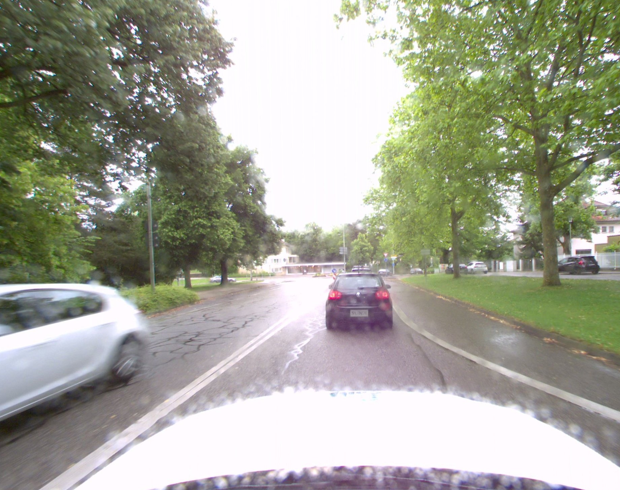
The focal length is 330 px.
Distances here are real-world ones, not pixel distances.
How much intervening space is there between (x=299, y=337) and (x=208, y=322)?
166 inches

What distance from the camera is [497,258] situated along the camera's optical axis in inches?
1904

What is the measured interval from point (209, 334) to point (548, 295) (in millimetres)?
11485

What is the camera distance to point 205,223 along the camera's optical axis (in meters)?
28.0

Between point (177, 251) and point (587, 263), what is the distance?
32534 millimetres

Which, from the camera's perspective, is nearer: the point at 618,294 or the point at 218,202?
the point at 618,294

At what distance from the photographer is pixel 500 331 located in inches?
284

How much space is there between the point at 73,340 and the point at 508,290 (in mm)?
15806

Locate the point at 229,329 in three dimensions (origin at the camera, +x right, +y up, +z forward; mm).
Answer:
(-2101, -2259, 8918)

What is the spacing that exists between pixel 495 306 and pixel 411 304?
3804mm

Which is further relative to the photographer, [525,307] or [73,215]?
[73,215]

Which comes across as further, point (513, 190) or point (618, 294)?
point (513, 190)

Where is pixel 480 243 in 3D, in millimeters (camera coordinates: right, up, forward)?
(27492, 271, 49425)

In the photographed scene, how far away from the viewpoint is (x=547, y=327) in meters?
6.75

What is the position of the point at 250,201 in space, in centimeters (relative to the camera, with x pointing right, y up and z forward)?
(-596, 439, 3546)

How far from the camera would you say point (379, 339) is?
6.73 m

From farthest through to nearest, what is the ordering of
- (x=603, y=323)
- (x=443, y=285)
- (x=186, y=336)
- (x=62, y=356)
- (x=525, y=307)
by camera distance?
(x=443, y=285)
(x=525, y=307)
(x=186, y=336)
(x=603, y=323)
(x=62, y=356)

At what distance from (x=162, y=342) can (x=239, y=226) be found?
99.3ft

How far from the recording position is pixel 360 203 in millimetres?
25953

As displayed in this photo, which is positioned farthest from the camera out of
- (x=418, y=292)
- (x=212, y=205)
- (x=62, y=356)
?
(x=212, y=205)

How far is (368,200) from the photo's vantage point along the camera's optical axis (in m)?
25.6

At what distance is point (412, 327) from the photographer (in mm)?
7997

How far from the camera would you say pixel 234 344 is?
694cm
